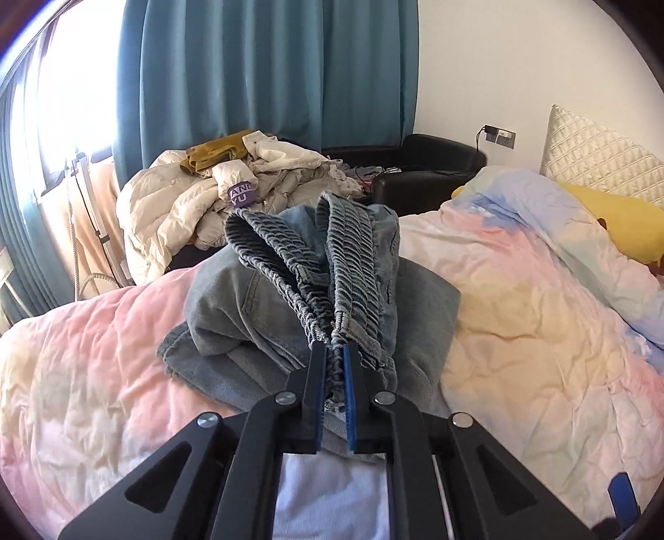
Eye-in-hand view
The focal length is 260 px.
camera to the bed at column 518, row 323 distance pls
(in inches) Round it. Answer: Around 12 inches.
Less than 4 inches from the camera: is that where the jeans at column 257, row 303 is? Answer: no
Give me the range from the camera to the spot at pixel column 174, row 301. (in inches) Round it. Answer: 12 inches or so.
Ranking the spot at pixel column 295, row 129 and the spot at pixel column 240, row 192 by distance from the camera, which comes out farther? Answer: The spot at pixel column 295, row 129 is more distant.
Between the bed at column 518, row 323 and the spot at pixel column 240, row 192, what's the distance (inches)? Round it. Answer: Best guess: 31 inches.
